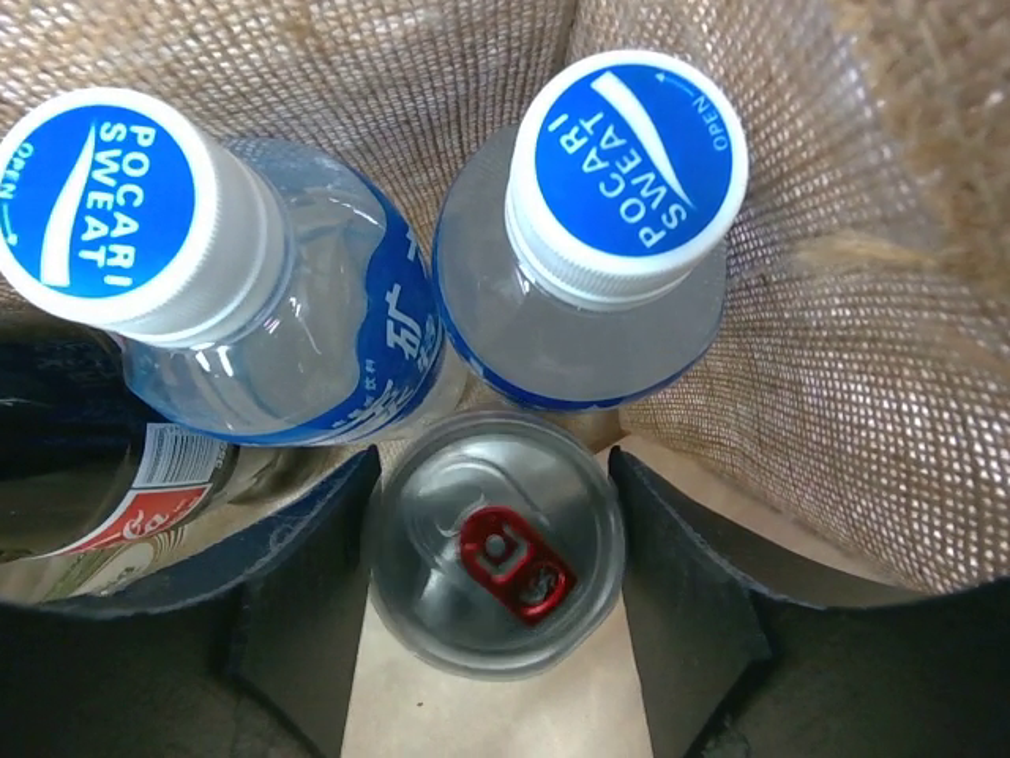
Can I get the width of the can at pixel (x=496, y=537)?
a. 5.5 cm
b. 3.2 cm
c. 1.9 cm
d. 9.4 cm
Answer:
a
